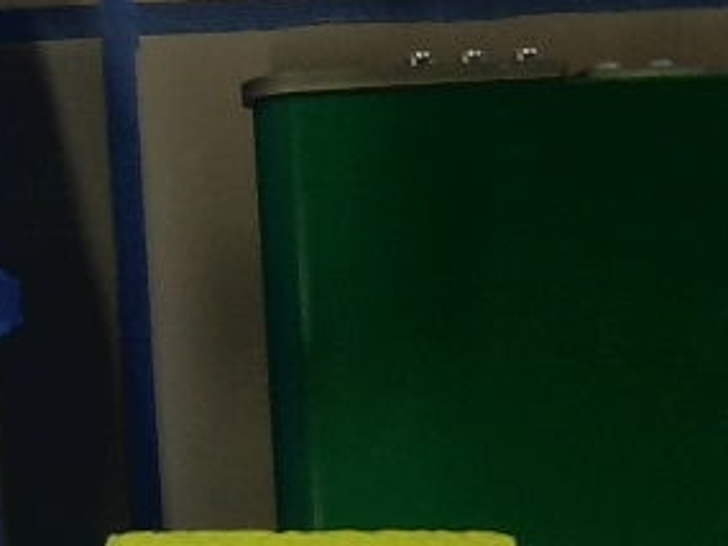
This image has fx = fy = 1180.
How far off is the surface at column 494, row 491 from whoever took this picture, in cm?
Around 30.8 cm
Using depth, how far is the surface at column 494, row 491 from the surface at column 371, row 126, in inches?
Around 3.9 in
